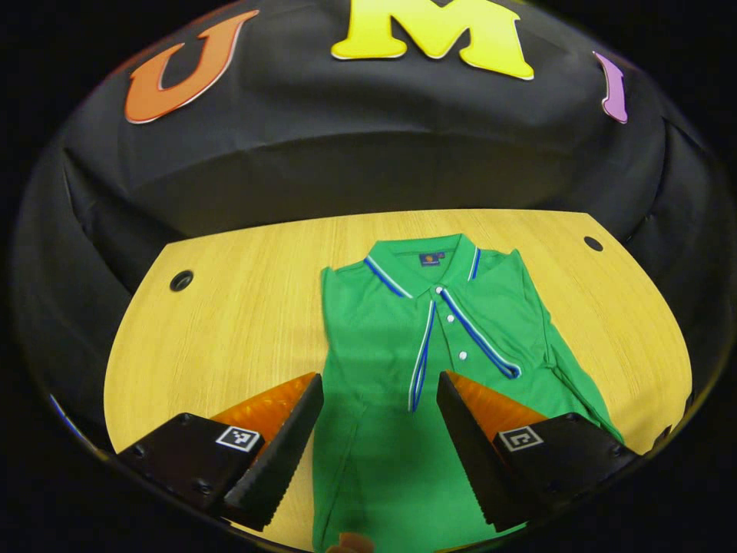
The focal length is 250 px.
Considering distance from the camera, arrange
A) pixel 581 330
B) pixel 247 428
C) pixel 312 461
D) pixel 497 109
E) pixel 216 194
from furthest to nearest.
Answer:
pixel 216 194, pixel 497 109, pixel 581 330, pixel 312 461, pixel 247 428

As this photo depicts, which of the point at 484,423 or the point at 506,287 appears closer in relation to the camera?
the point at 484,423

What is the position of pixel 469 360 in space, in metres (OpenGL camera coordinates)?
(0.105, -0.100, -0.228)

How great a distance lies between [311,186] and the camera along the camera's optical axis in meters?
0.39

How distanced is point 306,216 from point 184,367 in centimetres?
35.5

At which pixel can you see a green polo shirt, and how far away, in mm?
[388, 346], 254 mm

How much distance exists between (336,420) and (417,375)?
0.314 feet

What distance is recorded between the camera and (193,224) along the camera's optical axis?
0.41m

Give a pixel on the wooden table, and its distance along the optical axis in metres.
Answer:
[242, 307], 0.305 metres

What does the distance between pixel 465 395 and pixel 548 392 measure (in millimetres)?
170

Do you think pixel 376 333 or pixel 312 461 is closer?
pixel 312 461

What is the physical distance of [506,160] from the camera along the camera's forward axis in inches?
14.67

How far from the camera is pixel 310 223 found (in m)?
0.44

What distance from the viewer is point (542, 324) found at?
0.803 feet

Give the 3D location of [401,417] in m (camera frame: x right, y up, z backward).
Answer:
(0.029, -0.150, -0.194)

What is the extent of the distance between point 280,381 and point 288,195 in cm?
34.0

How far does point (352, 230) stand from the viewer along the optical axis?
1.372 ft

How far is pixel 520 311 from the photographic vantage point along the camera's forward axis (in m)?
0.26

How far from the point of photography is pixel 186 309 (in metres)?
0.30
